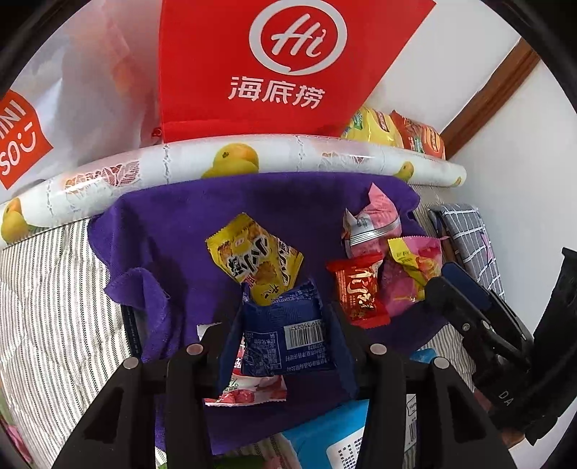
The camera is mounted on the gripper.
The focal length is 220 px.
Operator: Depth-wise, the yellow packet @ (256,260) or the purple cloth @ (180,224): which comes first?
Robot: The yellow packet is in front.
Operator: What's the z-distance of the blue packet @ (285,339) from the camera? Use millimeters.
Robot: The depth is 111 mm.
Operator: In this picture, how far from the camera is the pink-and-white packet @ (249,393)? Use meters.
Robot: 0.139 m from the camera.
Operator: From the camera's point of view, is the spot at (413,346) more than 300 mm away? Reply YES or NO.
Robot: NO
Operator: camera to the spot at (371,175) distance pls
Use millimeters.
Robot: It's 254 mm away.
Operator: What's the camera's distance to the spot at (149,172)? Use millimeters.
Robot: Somewhere near 148 mm.
